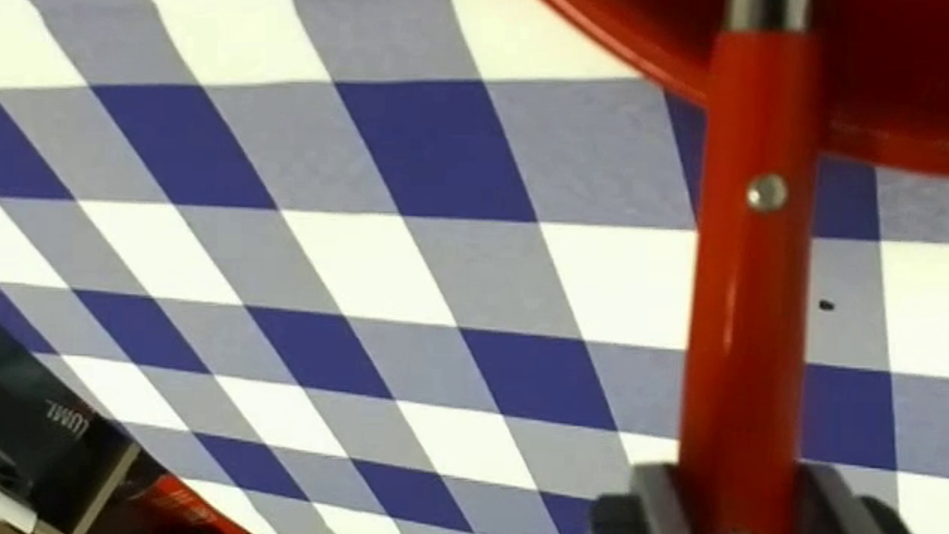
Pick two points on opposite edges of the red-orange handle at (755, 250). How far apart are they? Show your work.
Real span ~ 1.6 cm
Edges: (695, 246), (809, 254)
Span in pixels = sqrt((809 - 695)**2 + (254 - 246)**2) = 114 px
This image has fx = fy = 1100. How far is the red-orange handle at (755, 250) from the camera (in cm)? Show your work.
Distance = focal length * real span / span in pixels = 1100 * 1.6 / 114 = 15.4 cm
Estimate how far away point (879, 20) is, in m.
0.160
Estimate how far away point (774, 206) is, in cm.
15.0
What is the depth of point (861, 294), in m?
0.251
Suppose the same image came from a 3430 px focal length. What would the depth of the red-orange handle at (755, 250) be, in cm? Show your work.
Distance = focal length * real span / span in pixels = 3430 * 1.6 / 114 = 48.1 cm
